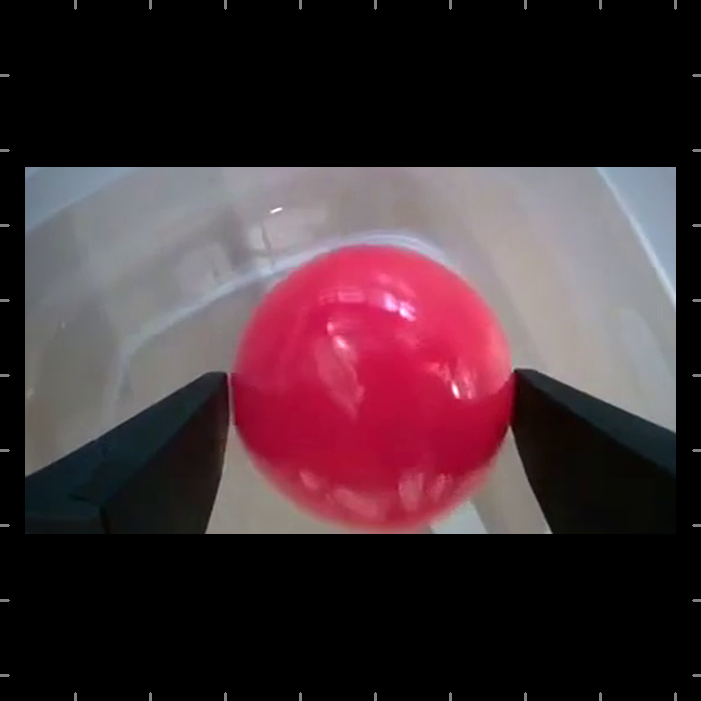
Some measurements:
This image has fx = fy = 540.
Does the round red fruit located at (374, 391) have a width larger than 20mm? Yes.
